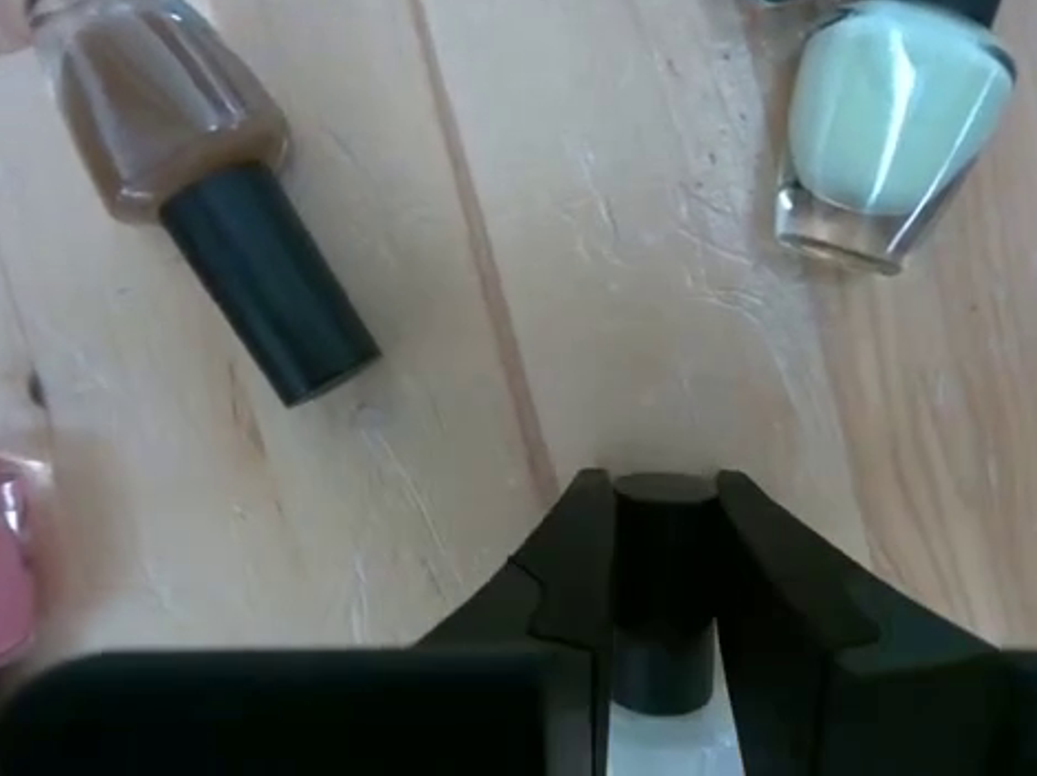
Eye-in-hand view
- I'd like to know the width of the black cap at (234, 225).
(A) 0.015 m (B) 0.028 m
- (A) 0.015 m
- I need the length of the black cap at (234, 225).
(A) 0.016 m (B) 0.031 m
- (B) 0.031 m
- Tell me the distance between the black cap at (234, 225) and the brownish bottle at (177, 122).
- 0.015 m
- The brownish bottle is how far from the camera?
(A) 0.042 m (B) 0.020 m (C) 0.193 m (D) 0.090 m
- (D) 0.090 m
